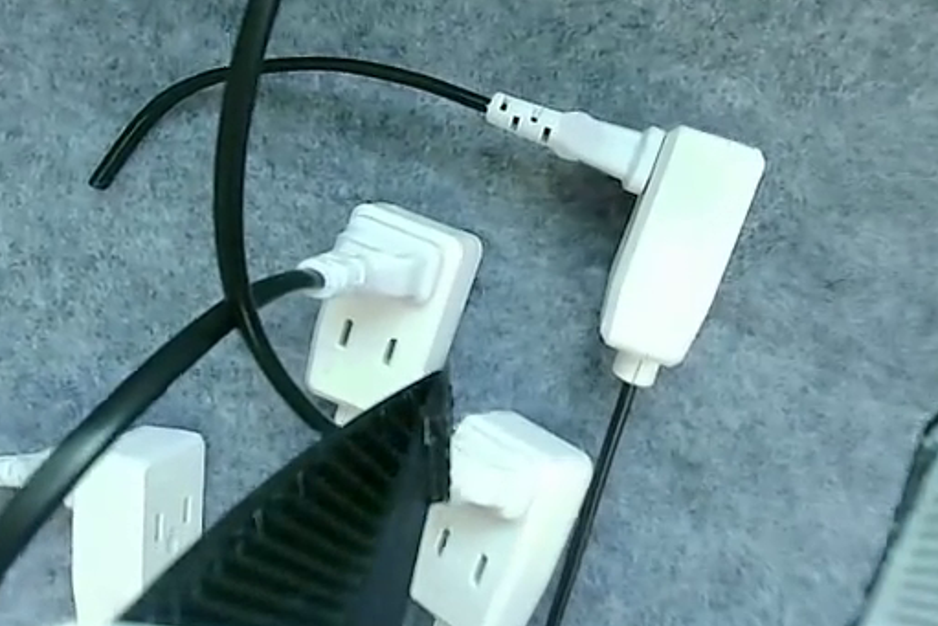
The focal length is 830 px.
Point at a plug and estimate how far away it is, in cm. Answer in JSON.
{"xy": [683, 235], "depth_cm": 16.6}
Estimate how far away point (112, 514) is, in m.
0.196
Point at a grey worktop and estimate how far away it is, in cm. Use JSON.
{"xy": [858, 8], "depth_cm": 18.2}
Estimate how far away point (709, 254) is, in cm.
16.6
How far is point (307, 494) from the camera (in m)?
0.100
